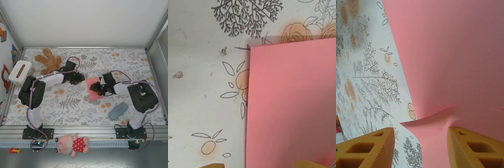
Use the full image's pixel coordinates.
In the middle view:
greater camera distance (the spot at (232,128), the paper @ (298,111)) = the paper @ (298,111)
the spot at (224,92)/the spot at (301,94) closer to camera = the spot at (224,92)
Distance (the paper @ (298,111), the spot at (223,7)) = 4 in
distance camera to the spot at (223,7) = 5 in
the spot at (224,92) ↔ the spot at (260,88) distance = 1 in
